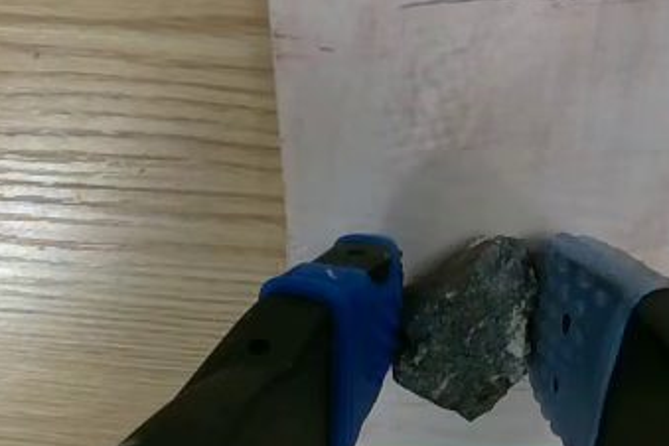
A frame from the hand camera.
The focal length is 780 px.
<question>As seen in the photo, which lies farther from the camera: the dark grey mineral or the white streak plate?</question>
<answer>dark grey mineral</answer>
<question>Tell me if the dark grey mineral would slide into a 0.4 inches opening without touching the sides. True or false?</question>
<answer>false</answer>
